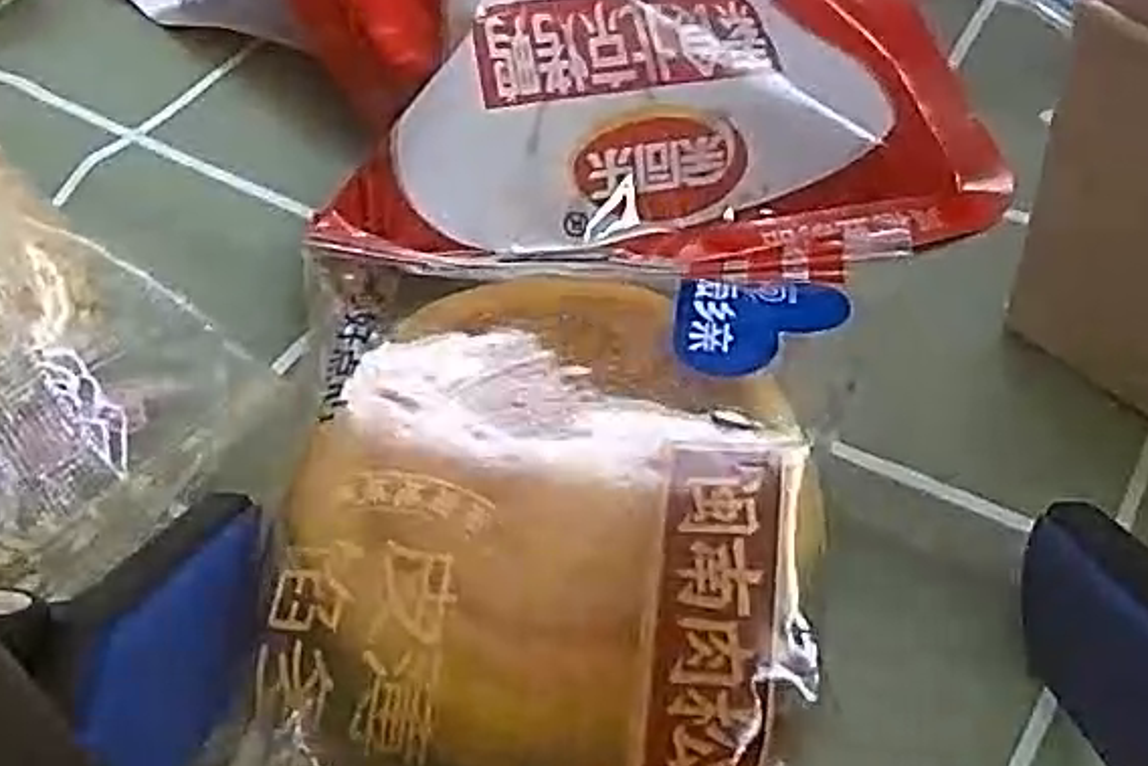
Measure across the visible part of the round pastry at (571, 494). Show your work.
True span ≈ 4.4 cm
Endpoints: (344, 716), (698, 372)
Span in pixels = √((698 - 344)² + (716 - 372)²) = 494 px
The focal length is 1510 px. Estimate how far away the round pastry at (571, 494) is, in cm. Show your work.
Depth = focal length × true span / span in pixels = 1510 × 4.4 / 494 = 13.4 cm
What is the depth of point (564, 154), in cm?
19.6
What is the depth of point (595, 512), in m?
0.12
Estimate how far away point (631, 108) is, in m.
0.20
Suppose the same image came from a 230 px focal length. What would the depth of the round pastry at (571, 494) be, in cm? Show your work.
Depth = focal length × true span / span in pixels = 230 × 4.4 / 494 = 2.0 cm
